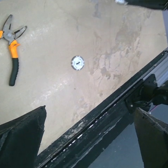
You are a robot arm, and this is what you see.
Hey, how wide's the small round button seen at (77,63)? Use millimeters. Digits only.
38

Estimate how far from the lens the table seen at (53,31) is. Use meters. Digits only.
0.36

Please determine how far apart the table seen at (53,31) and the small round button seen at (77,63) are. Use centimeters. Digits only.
10

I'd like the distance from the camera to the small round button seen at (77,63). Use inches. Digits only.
16

